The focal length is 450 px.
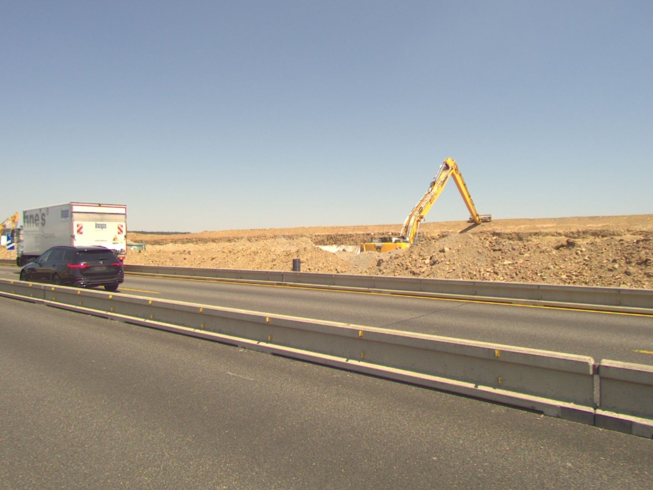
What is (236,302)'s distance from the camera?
456 inches

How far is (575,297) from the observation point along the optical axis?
10.2 m

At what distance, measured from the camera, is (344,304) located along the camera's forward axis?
435 inches

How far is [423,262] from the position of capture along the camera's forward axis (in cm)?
1856

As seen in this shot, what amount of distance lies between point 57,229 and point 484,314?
1932cm

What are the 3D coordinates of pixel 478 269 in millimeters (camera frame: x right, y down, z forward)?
(5521, 848, 16845)

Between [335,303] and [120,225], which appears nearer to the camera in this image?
[335,303]

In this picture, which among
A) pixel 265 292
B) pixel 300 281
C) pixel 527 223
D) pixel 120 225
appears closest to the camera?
pixel 265 292

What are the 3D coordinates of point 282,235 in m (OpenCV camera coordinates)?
(-5.51, -1.24, 56.76)

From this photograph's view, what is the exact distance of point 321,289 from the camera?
1460cm

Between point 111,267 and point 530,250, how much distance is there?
1423cm

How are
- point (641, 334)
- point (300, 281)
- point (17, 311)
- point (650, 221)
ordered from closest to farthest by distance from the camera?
point (641, 334) → point (17, 311) → point (300, 281) → point (650, 221)

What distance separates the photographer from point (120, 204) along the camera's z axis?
66.3ft

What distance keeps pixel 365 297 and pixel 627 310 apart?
580 cm

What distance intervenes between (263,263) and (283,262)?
4.59 feet

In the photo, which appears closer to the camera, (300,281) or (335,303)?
(335,303)

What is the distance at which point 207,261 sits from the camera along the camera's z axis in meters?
28.1

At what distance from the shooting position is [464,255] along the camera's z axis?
17853 millimetres

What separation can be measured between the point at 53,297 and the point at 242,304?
15.0 ft

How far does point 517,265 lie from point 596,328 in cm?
888

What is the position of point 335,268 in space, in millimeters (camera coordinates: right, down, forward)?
(418, 1092, 22248)

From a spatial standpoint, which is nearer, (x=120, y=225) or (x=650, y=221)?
(x=120, y=225)

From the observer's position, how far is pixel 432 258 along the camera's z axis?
60.7 feet
